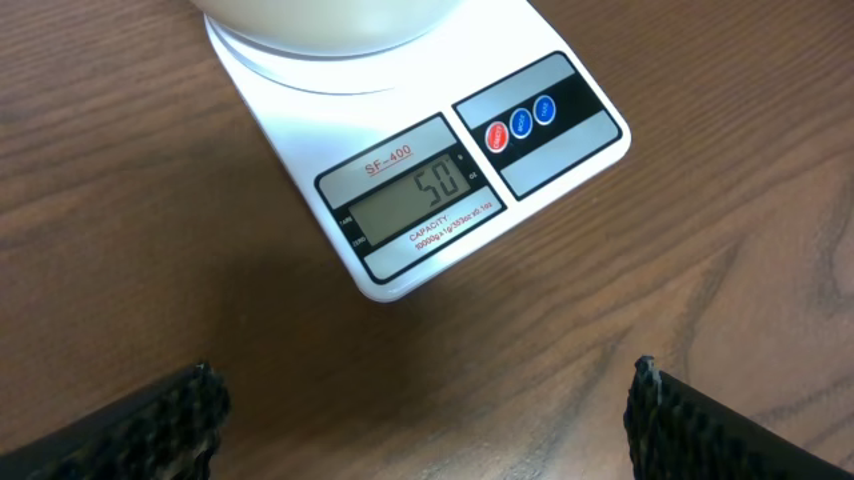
I need the length of the display at [424, 191]. Somewhere around 51 millimetres.
What's the camera depth reading for the display at [424, 191]? That's 190 millimetres.
How wide does the hand have to open to take the display at [424, 191]? Looks like 19 millimetres.
